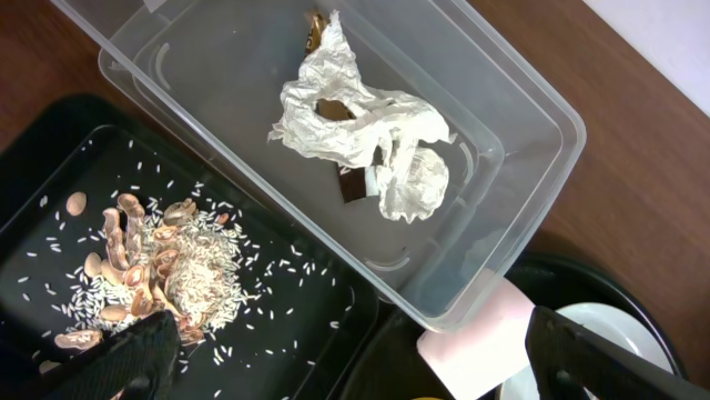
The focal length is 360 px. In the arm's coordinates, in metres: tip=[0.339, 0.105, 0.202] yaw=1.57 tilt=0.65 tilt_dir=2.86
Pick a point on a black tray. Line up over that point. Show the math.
Black tray: pixel (70, 156)
Going straight down, the gripper lands at: (300, 281)
Error right in the picture ≈ -0.179 m
Error up in the picture ≈ 0.093 m
Picture right, in the arm's axes = (cos(yaw), sin(yaw)) = (cos(1.57), sin(1.57)) = (0.001, 1.000)
Picture up, in the arm's axes = (-sin(yaw), cos(yaw)) = (-1.000, 0.001)
Move = error right × picture right + error up × picture up = -0.179 × (0.001, 1.000) + 0.093 × (-1.000, 0.001) = (-0.093, -0.179) m
Goal = tip + move = (0.339, 0.105) + (-0.093, -0.179) = (0.246, -0.074) m
Distance to move = √((-0.093)² + (-0.179)²) = 0.202 m
Lined up before moving (within 0.02 m)? 0.202 ≥ 0.02, so no
